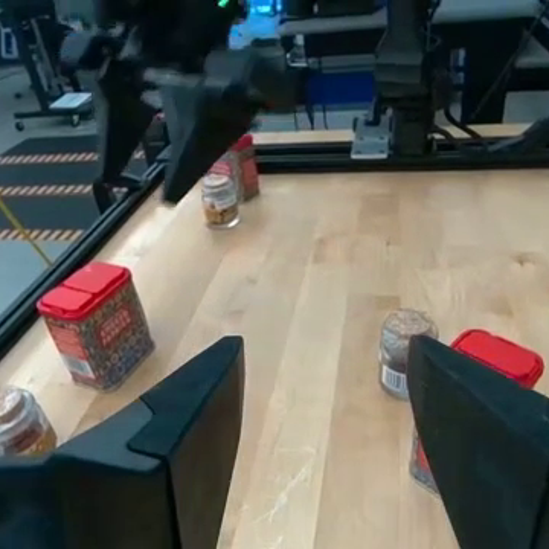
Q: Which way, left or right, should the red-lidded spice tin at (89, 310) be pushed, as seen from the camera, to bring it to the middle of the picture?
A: Right
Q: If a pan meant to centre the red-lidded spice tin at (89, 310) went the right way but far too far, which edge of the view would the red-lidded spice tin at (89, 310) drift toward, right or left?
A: Right
